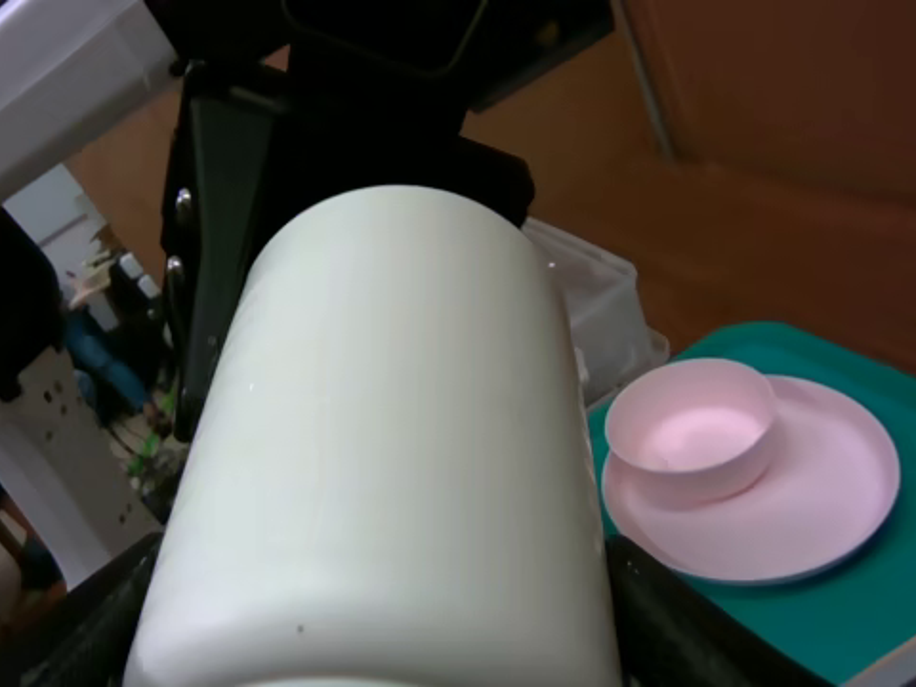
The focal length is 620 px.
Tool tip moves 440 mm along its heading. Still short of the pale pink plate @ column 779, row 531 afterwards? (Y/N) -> N
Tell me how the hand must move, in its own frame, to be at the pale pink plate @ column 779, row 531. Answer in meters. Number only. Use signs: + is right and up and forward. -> (0.257, -0.207, 0.242)
